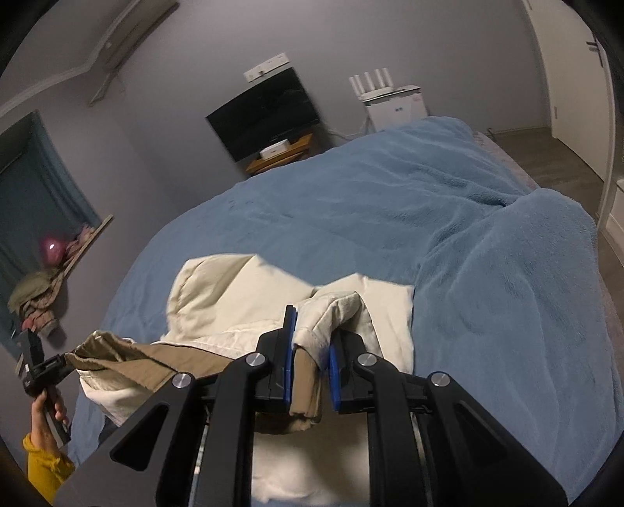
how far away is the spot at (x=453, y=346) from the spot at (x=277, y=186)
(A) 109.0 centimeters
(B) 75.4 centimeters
B
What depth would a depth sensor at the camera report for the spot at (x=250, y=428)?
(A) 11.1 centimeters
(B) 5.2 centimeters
B
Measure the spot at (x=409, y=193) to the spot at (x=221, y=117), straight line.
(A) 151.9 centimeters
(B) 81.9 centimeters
A
